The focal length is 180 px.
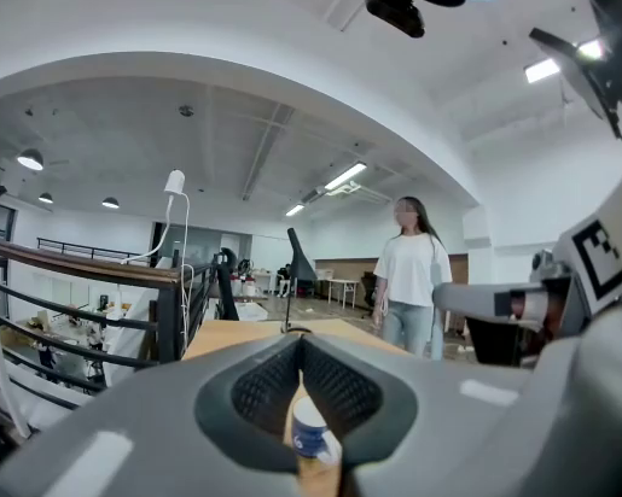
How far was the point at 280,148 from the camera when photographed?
3.354m

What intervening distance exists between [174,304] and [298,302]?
15.226 ft

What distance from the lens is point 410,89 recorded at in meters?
1.617

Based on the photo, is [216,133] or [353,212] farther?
[353,212]

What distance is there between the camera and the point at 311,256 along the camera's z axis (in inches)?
249.35

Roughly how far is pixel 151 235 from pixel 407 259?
6.028m

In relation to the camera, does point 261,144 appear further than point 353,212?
No

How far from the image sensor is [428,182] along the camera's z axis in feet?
10.955

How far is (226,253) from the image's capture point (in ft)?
4.261

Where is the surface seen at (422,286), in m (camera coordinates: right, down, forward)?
(0.709, 0.243, 1.078)

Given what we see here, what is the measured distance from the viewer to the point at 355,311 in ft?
14.416

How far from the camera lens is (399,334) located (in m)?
1.196

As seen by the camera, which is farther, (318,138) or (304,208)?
(304,208)

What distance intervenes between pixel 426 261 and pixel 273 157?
3.626 meters

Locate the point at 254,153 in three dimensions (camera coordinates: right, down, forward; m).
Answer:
(-1.208, -2.071, 3.566)

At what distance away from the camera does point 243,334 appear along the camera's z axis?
28.91 inches

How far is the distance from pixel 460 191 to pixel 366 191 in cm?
199.5
